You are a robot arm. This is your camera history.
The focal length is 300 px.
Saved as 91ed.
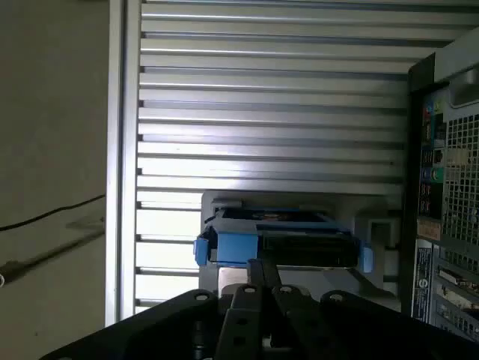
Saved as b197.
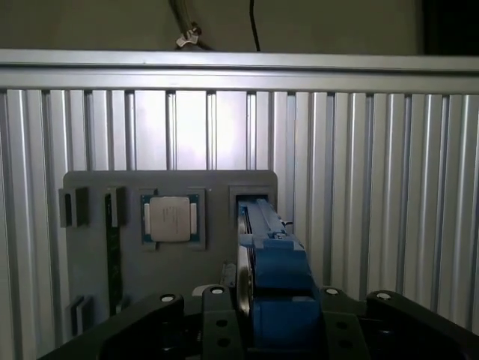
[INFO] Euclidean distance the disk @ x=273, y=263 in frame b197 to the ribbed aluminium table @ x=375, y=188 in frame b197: 23 centimetres
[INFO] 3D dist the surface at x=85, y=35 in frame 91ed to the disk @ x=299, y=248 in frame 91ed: 127 centimetres
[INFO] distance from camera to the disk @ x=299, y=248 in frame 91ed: 19 centimetres
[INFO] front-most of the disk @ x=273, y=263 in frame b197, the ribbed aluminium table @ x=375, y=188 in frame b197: the disk
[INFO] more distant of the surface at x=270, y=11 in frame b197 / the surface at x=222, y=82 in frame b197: the surface at x=270, y=11 in frame b197
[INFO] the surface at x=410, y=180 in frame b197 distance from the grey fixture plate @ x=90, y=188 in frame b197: 32 centimetres
